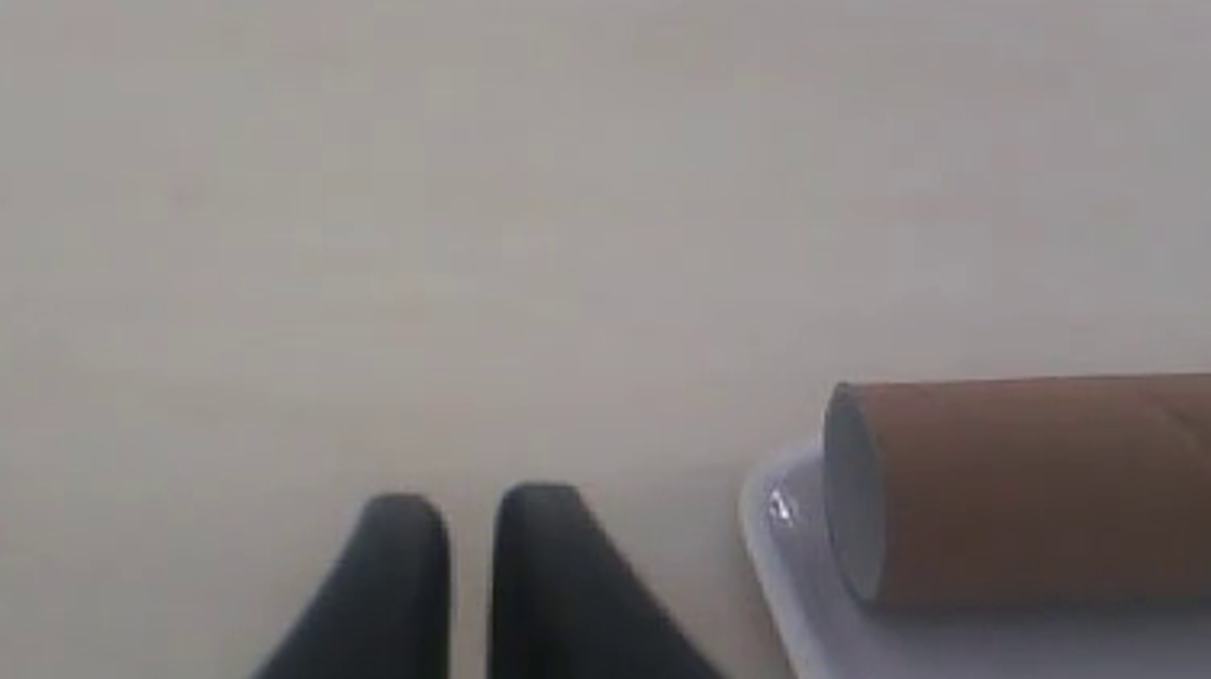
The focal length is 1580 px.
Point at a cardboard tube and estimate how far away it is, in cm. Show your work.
Position in the image: (1173, 487)
Edges: (1164, 379), (1170, 601)
Apparent size = √((1170 - 1164)² + (601 - 379)²) = 222 px
Real size ≈ 4.5 cm
Depth = focal length · real size / apparent size = 1580 · 4.5 / 222 = 32.0 cm
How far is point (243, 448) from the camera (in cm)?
39.5
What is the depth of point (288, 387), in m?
0.42
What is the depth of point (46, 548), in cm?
36.4
